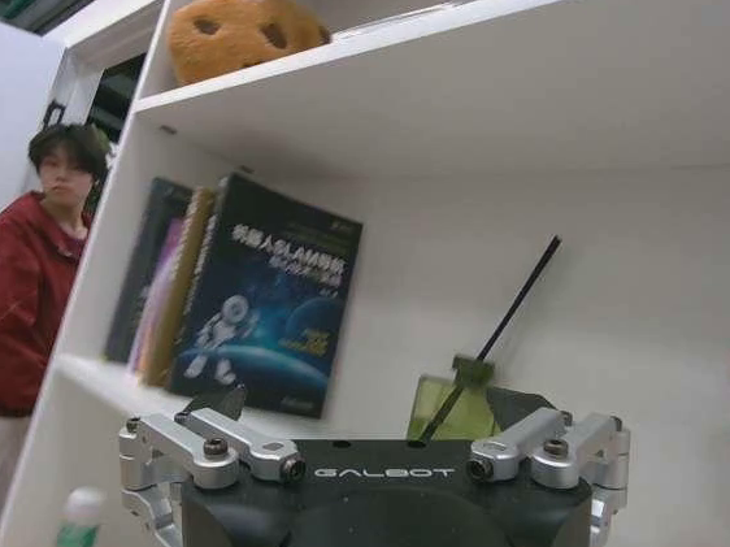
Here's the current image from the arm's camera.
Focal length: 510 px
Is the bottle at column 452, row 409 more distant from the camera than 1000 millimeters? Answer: no
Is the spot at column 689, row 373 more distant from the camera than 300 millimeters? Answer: yes
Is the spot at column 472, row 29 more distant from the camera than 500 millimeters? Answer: no
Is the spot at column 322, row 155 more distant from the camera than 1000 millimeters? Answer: no
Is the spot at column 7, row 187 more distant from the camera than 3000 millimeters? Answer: no
